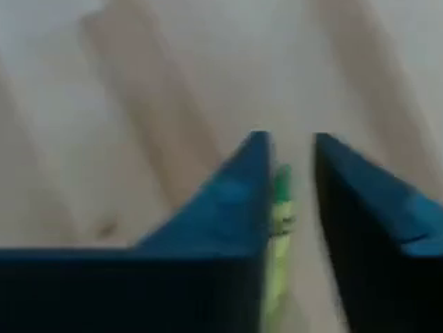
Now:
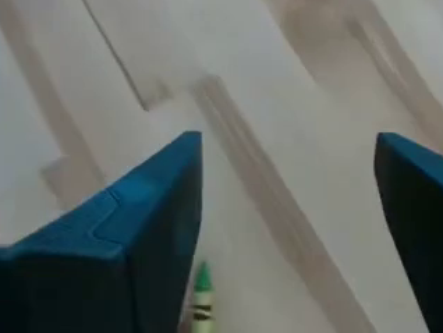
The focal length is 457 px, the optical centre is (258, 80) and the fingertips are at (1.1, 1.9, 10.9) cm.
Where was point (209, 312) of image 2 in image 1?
[290, 225]
